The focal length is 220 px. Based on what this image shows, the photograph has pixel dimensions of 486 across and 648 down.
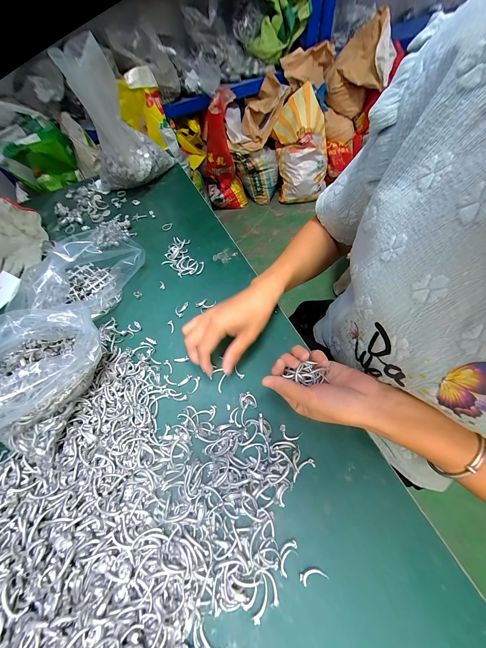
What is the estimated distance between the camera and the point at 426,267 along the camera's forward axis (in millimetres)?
176

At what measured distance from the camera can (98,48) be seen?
13.82 inches

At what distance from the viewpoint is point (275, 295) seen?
0.921 ft

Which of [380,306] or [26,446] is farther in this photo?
[26,446]

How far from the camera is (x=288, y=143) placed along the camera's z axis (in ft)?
4.948

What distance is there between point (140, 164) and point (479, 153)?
57.2cm

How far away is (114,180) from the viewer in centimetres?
51.7

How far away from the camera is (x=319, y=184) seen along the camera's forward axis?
1583 millimetres

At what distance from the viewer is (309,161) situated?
58.52 inches

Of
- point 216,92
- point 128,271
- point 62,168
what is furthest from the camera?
point 216,92

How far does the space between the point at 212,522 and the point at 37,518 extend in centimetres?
18.1

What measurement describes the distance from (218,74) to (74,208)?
143.6 cm

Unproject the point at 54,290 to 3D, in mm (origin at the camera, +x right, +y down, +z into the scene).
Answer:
(-299, -53, 355)

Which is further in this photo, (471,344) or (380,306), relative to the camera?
(380,306)

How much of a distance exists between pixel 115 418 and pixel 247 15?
208.1cm

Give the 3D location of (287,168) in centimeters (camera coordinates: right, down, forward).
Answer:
(29.3, -101.8, 146.4)

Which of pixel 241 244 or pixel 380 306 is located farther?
pixel 241 244

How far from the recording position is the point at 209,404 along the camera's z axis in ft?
0.958

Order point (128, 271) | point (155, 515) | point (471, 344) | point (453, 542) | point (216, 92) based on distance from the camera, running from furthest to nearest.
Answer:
point (216, 92) > point (453, 542) > point (128, 271) > point (155, 515) > point (471, 344)

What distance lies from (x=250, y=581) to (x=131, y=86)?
5.078 feet

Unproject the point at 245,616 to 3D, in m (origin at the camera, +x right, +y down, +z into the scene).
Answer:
(0.002, 0.263, 0.202)

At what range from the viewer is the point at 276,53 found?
4.598 ft

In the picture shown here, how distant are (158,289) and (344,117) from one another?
5.808 ft
